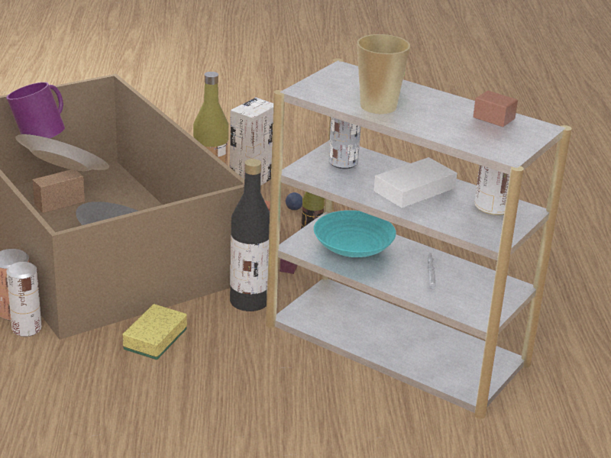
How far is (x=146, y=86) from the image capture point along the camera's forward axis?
318.5 centimetres

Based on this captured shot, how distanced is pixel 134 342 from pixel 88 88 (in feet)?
2.468

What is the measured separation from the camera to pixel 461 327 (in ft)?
6.556

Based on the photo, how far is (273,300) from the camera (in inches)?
87.35

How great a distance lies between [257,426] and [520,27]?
6.837 ft

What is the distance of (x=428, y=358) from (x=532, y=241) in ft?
1.735

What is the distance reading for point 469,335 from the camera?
2232mm

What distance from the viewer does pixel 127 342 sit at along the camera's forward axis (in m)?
2.156

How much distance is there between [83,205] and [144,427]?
2.130 feet

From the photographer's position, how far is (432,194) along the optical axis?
2042 mm

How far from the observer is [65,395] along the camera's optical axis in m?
2.047

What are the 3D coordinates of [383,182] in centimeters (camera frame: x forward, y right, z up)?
(202.4, 13.2, 7.8)

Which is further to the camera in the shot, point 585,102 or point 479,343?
point 585,102

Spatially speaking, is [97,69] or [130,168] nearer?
[130,168]

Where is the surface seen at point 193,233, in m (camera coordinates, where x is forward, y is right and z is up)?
(2.246, -0.210, -0.008)

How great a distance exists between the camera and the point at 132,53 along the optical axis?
3381mm
